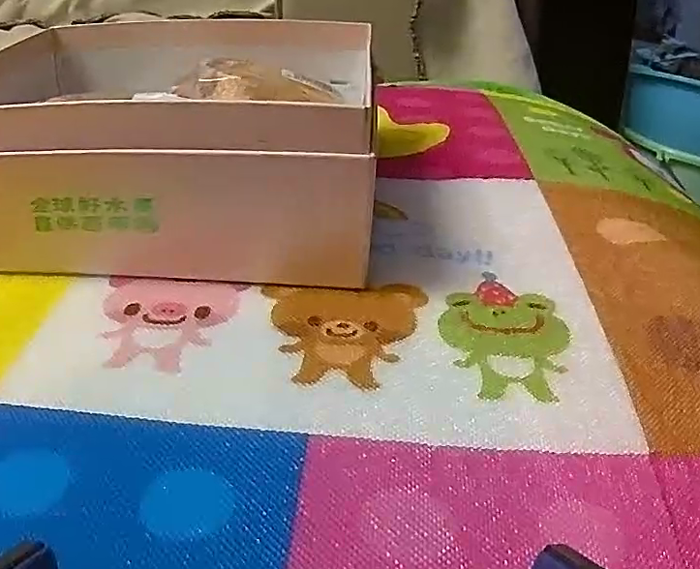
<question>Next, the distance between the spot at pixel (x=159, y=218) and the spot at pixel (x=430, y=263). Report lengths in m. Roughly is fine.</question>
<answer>0.10</answer>
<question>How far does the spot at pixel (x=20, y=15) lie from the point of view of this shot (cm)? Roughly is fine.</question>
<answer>131</answer>
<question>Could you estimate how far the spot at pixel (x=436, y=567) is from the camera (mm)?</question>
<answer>149</answer>
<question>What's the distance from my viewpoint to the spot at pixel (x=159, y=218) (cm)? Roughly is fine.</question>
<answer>24</answer>
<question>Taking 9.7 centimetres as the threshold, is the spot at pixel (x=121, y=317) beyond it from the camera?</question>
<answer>Yes</answer>
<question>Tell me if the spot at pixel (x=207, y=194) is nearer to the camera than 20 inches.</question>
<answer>Yes</answer>
